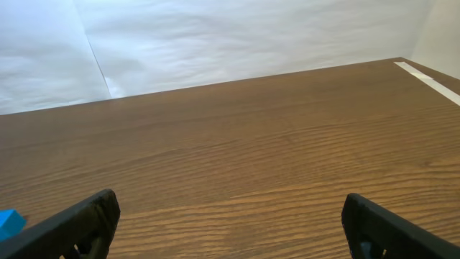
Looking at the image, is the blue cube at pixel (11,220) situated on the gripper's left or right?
Left, as far as I can tell.
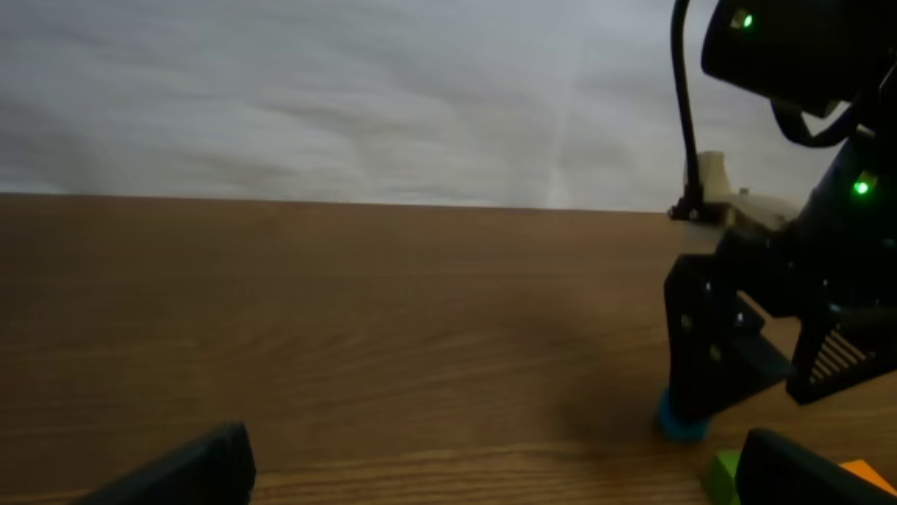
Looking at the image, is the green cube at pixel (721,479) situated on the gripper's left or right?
Right, as far as I can tell.
